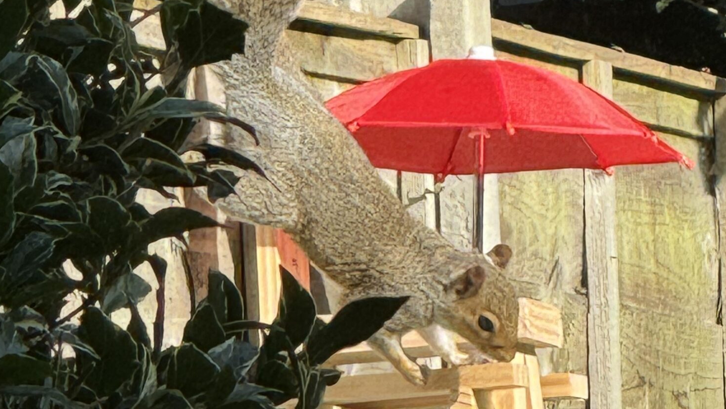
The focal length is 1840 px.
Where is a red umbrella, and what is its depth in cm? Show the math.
Pixel: (491, 123)
Endpoints: (326, 103), (690, 163)
Size in the image = √((690 − 326)² + (163 − 103)²) = 369 px
Physical size ≈ 26.7 cm
Depth = focal length × physical size ÷ size in the image = 1840 × 26.7 ÷ 369 = 133.1 cm
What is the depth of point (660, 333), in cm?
142.0
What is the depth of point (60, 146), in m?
0.742
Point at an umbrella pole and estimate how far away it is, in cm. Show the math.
Pixel: (480, 195)
Endpoints: (479, 252), (481, 133)
Size in the image = √((481 − 479)² + (252 − 133)²) = 119 px
Physical size ≈ 8.9 cm
Depth = focal length × physical size ÷ size in the image = 1840 × 8.9 ÷ 119 = 137.6 cm
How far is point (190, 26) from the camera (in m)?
0.757
